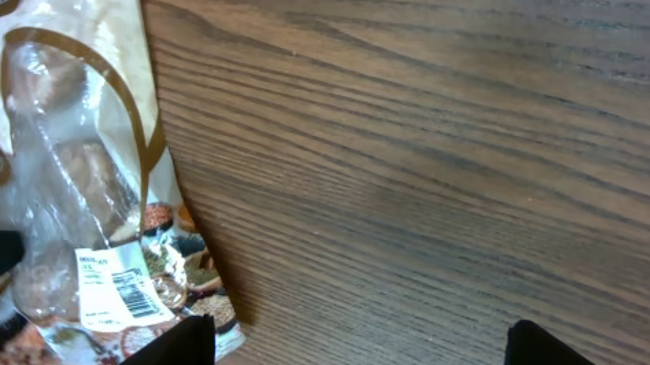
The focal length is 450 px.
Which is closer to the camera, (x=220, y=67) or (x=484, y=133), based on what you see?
(x=484, y=133)

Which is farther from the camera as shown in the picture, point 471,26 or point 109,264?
point 109,264

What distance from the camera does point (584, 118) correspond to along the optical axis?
0.473 ft

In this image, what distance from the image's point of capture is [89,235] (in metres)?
0.210

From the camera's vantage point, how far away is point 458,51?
0.510ft

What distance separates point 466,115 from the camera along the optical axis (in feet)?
0.522

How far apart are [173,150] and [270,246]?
6.4 centimetres

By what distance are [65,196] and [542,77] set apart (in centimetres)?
20.7

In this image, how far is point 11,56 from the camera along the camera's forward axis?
0.202 m

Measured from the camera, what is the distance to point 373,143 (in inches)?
6.89

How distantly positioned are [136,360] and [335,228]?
0.394ft

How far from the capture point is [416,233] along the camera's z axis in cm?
17.6

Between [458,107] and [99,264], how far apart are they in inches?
6.78

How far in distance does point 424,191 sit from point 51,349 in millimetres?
208

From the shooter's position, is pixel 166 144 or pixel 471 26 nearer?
pixel 471 26

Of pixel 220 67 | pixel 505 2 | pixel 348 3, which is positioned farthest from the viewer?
pixel 220 67

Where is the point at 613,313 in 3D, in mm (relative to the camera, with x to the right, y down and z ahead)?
(106, 48, 153)

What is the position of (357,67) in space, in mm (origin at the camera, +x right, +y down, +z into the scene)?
(13, -44, 171)

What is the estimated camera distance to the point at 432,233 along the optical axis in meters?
0.174

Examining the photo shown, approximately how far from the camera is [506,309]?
0.552ft

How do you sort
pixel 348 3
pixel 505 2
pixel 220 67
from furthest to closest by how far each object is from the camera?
pixel 220 67 > pixel 348 3 > pixel 505 2

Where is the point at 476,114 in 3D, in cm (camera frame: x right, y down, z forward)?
(5.6, -2.5, 15.8)
